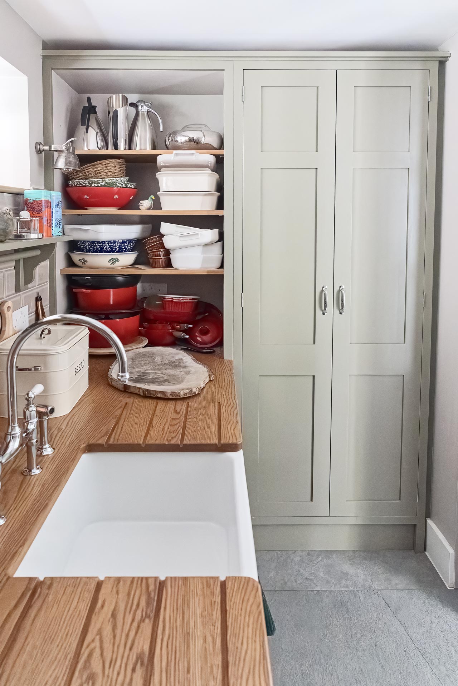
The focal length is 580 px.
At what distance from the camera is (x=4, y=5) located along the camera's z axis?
6.62 ft

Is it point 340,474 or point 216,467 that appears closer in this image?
point 216,467

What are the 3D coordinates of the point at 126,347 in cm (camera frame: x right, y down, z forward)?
(-45, 2, 251)

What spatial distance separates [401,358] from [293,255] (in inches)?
27.2

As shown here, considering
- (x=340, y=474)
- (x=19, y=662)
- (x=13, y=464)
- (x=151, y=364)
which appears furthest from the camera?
(x=340, y=474)

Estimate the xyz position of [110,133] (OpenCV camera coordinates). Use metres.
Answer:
(-0.53, -0.94, 2.58)

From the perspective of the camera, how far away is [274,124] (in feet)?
8.24

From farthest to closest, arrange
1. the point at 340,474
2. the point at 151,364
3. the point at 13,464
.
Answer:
the point at 340,474 → the point at 151,364 → the point at 13,464

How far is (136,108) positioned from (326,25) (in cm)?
89

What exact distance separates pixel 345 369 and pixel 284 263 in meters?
0.56

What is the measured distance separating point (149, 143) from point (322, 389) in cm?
137

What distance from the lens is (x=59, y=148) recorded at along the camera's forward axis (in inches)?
92.0

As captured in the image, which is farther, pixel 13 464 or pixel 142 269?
pixel 142 269

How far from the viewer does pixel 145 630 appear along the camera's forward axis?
2.85ft

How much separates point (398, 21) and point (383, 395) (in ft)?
5.12

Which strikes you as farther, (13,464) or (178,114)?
(178,114)

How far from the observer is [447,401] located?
2566 millimetres

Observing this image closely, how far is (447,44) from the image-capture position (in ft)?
8.09

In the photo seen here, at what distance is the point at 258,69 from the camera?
8.10ft

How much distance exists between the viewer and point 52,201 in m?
2.13

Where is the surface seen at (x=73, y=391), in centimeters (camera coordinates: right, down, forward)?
(-51, 16, 188)

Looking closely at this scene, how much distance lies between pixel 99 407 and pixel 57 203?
0.84 meters

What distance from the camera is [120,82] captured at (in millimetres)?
2629
